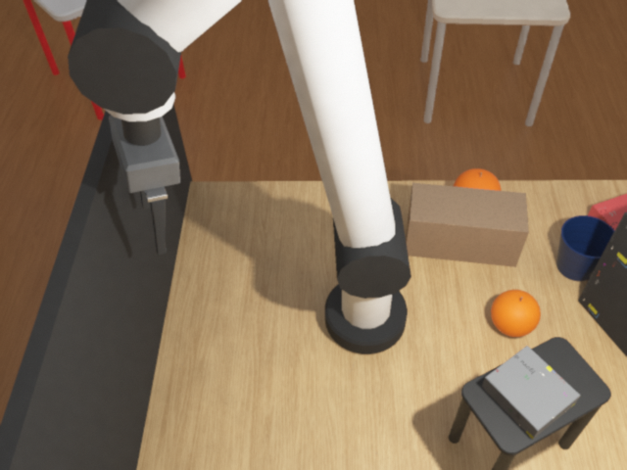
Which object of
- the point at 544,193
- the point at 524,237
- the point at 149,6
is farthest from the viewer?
the point at 544,193

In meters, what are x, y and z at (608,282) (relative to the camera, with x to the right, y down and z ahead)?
(0.435, 0.070, 0.956)

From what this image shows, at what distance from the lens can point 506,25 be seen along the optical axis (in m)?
2.858

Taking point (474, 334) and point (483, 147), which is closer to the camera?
point (474, 334)

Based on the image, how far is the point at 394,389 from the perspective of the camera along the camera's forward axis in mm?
955

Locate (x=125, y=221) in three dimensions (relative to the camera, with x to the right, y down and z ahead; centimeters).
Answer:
(-24.4, -1.7, 84.4)

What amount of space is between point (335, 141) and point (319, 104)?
51mm

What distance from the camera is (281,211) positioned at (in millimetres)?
1178

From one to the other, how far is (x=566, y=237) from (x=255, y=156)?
1478mm

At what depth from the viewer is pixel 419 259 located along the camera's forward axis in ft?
3.619

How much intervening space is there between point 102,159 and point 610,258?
27.87 inches

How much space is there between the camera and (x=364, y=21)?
114.41 inches

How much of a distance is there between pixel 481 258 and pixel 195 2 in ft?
2.280

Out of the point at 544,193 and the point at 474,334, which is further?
the point at 544,193

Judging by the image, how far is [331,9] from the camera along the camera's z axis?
0.568 metres

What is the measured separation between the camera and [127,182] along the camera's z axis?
0.701 metres

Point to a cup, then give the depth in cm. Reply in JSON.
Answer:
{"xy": [585, 242], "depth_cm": 108.1}

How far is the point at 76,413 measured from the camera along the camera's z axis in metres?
0.681
